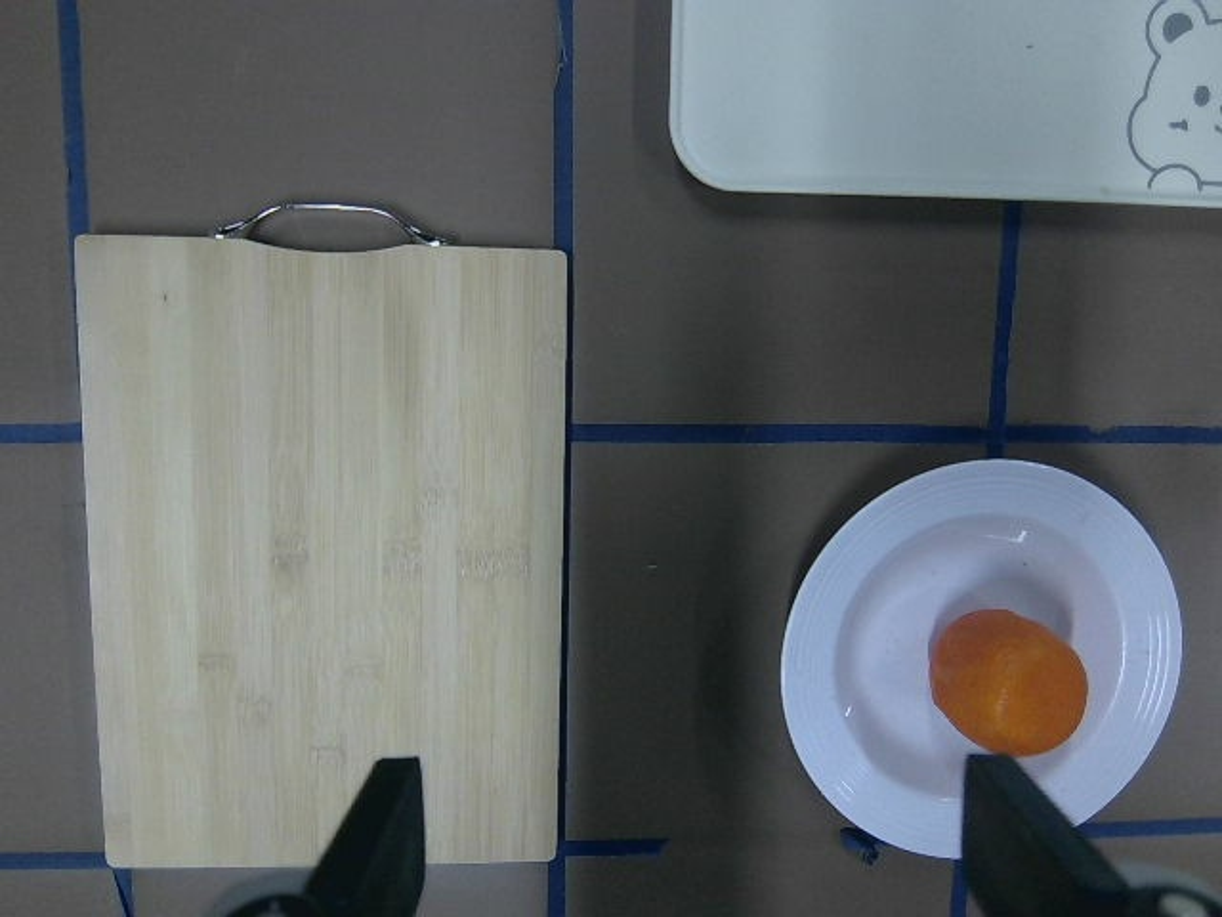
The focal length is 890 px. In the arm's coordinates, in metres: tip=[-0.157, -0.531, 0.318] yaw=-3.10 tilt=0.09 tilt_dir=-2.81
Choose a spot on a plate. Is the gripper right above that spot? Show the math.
Plate: pixel (995, 533)
Going straight down, the gripper lands at: (594, 516)
Offset right in the picture ≈ 0.218 m
Offset up in the picture ≈ -0.015 m
Picture right, in the arm's axes = (cos(yaw), sin(yaw)) = (cos(-3.10), sin(-3.10)) = (-0.999, -0.042)
Picture up, in the arm's axes = (-sin(yaw), cos(yaw)) = (0.042, -0.999)
Move = offset right · picture right + offset up · picture up = 0.218 · (-0.999, -0.042) + (-0.015) · (0.042, -0.999) = (-0.218, 0.006) m
Goal = tip + move = (-0.157, -0.531) + (-0.218, 0.006) = (-0.375, -0.525) m
Length of the move = √((-0.218)² + 0.006²) = 0.218 m
Lined up (within 0.02 m)? 0.218 ≥ 0.02, so no
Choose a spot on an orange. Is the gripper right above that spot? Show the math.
Orange: pixel (1007, 679)
Going straight down, the gripper lands at: (594, 516)
Offset right in the picture ≈ 0.200 m
Offset up in the picture ≈ -0.079 m
Picture right, in the arm's axes = (cos(yaw), sin(yaw)) = (cos(-3.10), sin(-3.10)) = (-0.999, -0.042)
Picture up, in the arm's axes = (-sin(yaw), cos(yaw)) = (0.042, -0.999)
Move = offset right · picture right + offset up · picture up = 0.200 · (-0.999, -0.042) + (-0.079) · (0.042, -0.999) = (-0.203, 0.071) m
Goal = tip + move = (-0.157, -0.531) + (-0.203, 0.071) = (-0.360, -0.460) m
Length of the move = √((-0.203)² + 0.071²) = 0.215 m
Lined up (within 0.02 m)? 0.215 ≥ 0.02, so no
